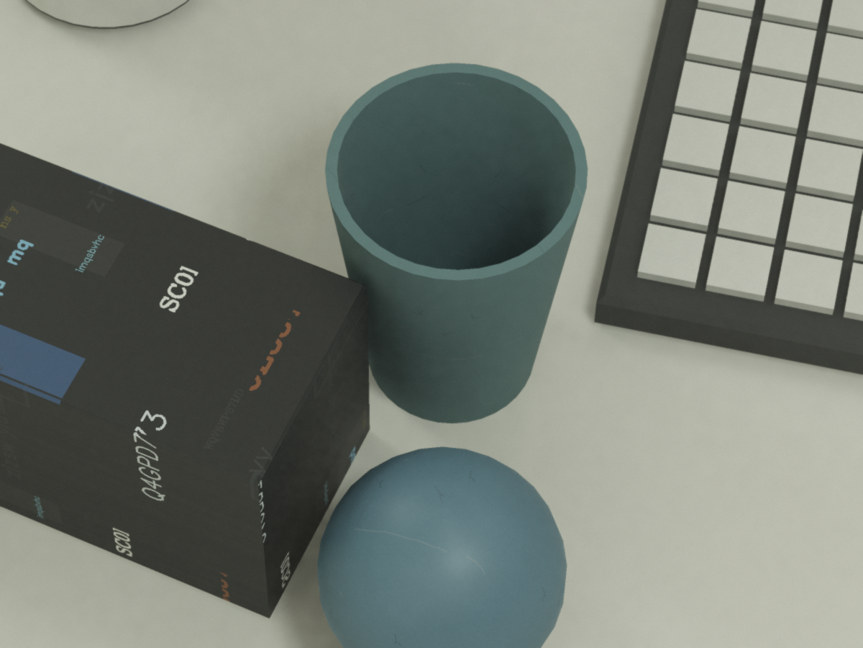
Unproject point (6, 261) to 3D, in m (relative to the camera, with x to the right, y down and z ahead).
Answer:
(-0.106, -0.016, 0.748)

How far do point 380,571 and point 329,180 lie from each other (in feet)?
0.324

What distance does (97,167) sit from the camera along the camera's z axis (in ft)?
2.800

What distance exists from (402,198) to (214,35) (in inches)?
4.42

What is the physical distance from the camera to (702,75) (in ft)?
2.793

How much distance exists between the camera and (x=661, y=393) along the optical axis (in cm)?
81.6

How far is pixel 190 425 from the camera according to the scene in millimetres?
724

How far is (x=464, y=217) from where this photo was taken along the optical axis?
0.808 m

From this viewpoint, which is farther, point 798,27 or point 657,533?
point 798,27

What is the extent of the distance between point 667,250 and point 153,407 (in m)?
0.167

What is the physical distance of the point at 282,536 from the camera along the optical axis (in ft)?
2.491

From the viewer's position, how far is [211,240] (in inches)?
29.61

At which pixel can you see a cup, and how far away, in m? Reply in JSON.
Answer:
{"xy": [455, 207], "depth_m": 0.805}

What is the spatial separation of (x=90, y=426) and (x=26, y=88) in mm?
169

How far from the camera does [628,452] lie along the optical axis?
80.7cm

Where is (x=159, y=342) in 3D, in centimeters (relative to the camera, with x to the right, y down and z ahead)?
(-6.7, 0.5, 73.6)

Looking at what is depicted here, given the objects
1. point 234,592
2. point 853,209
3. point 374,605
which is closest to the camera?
point 374,605
